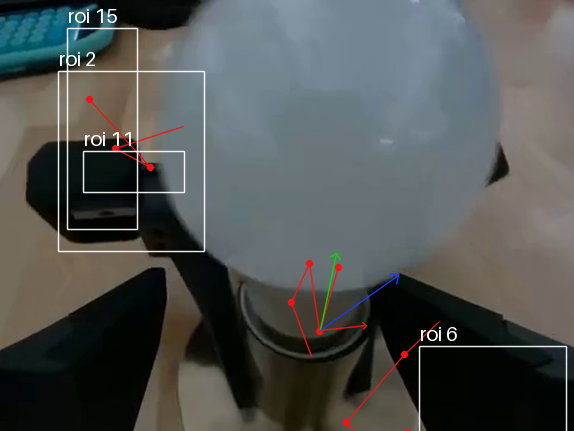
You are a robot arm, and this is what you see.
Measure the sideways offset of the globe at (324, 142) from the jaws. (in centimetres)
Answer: Right 0.3 centimeters.
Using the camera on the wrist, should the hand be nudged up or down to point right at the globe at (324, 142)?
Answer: Up.
